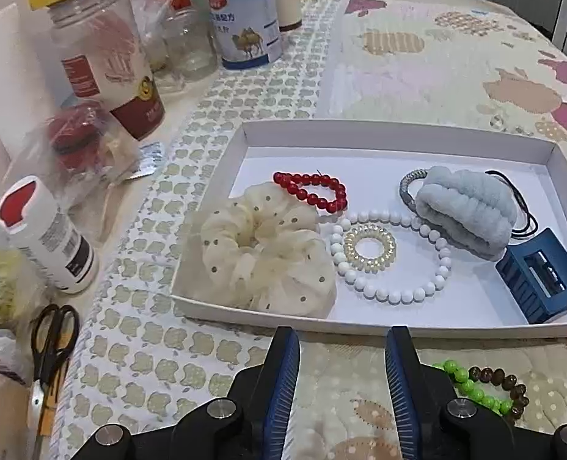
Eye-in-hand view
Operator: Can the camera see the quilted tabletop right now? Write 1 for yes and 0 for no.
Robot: 1
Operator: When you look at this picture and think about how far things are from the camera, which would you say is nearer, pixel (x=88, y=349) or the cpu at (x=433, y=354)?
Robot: not in view
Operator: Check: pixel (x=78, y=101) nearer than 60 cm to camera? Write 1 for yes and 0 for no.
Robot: 1
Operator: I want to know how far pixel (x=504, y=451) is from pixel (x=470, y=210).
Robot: about 23.0 cm
